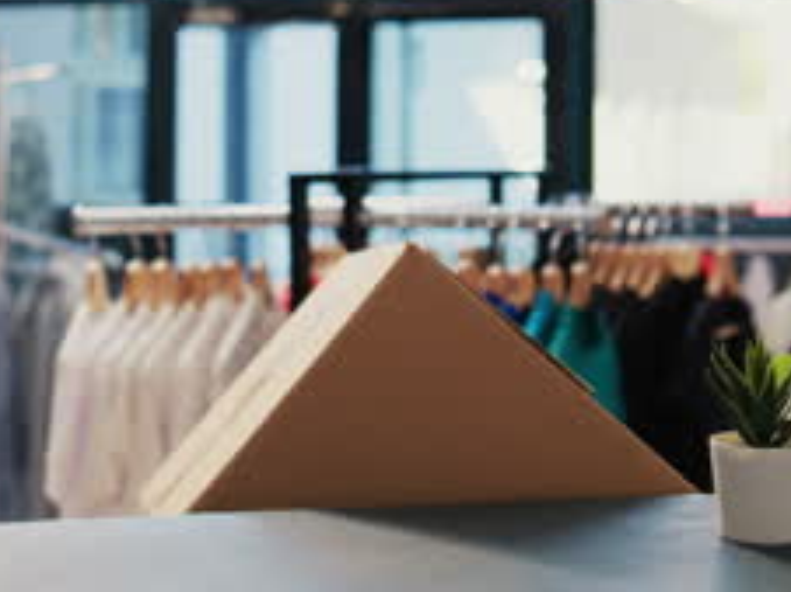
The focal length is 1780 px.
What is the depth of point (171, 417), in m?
3.115
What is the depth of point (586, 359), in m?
2.930
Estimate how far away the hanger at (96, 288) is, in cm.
335.4
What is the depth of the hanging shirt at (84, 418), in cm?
325.8
